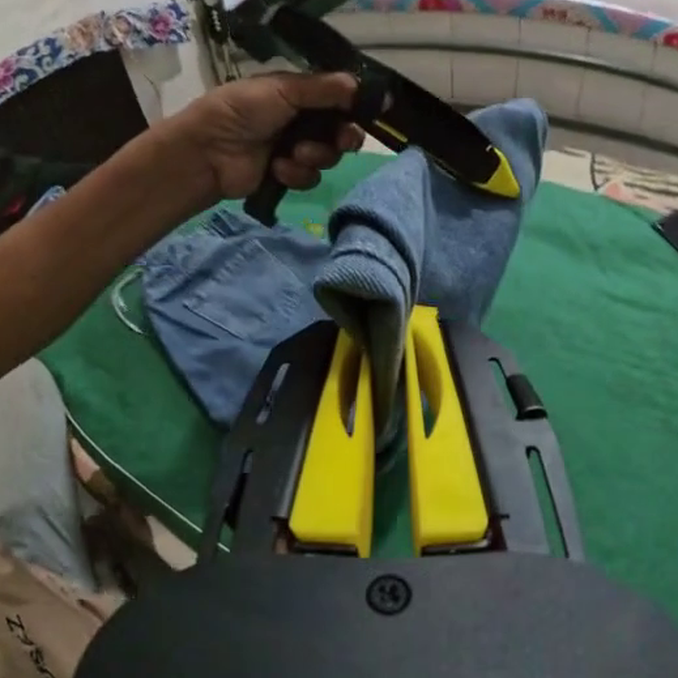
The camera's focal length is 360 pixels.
Find the depth of the point at [562, 291]. Use centimeters. Use a full sentence.
The point at [562, 291] is at a depth of 51.8 centimetres.

Camera distance of the point at [94, 350], in centimeters? Use a full sentence.
The camera sees the point at [94, 350] at a depth of 63.0 centimetres.

How far is the point at [371, 39] from me, looking through this camera, in centimeters? Use a full sentence.
The depth of the point at [371, 39] is 126.8 centimetres.

